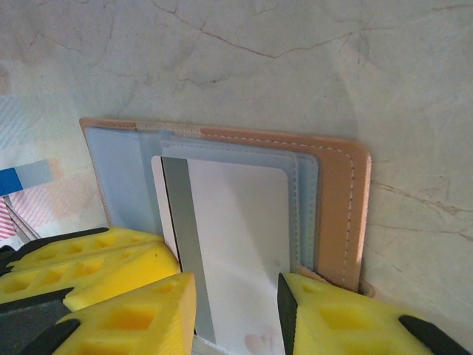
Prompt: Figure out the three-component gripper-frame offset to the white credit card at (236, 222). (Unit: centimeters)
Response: left by 0.0 / up by 1.6 / forward by 1.4

